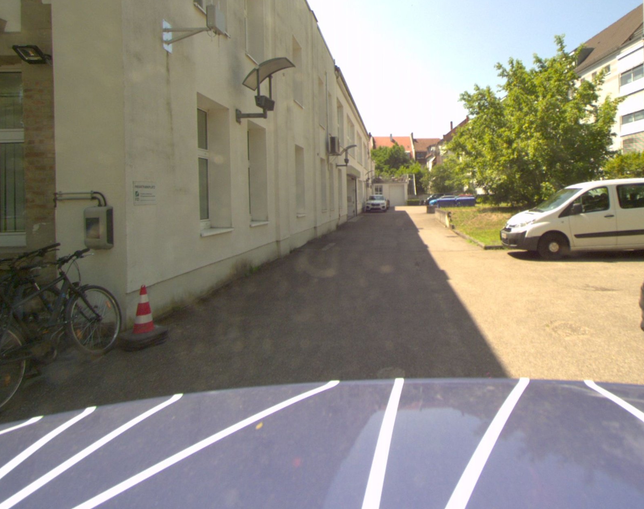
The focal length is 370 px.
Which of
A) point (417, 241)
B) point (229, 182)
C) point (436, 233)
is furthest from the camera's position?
point (436, 233)

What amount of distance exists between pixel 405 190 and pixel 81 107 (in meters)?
56.5

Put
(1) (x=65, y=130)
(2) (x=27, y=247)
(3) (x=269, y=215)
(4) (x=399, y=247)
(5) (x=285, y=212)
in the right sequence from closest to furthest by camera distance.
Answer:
(1) (x=65, y=130)
(2) (x=27, y=247)
(3) (x=269, y=215)
(5) (x=285, y=212)
(4) (x=399, y=247)

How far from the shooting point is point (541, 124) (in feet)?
44.7

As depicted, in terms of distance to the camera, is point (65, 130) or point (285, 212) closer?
point (65, 130)

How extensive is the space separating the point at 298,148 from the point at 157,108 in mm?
7111

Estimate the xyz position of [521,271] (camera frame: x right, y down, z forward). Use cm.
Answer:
(439, 43, 758)

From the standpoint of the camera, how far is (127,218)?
16.1 ft

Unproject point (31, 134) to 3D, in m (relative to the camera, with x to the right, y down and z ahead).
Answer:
(-3.24, -1.42, 4.87)

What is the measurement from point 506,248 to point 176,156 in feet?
24.5

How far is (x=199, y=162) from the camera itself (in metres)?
7.16

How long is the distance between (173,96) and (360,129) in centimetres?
2973

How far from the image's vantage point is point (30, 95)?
4823 millimetres

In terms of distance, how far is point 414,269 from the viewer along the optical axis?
28.3 ft

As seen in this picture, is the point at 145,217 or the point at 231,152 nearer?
the point at 145,217

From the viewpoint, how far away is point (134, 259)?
5077 mm

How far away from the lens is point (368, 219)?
27.0 m

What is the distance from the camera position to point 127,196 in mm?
4873

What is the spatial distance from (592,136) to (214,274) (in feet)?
49.0

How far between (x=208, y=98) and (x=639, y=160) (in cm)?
2334

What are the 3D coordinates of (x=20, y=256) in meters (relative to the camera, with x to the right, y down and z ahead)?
(-3.56, -0.05, 5.44)

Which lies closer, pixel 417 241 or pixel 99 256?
pixel 99 256

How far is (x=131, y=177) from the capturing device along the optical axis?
4902mm
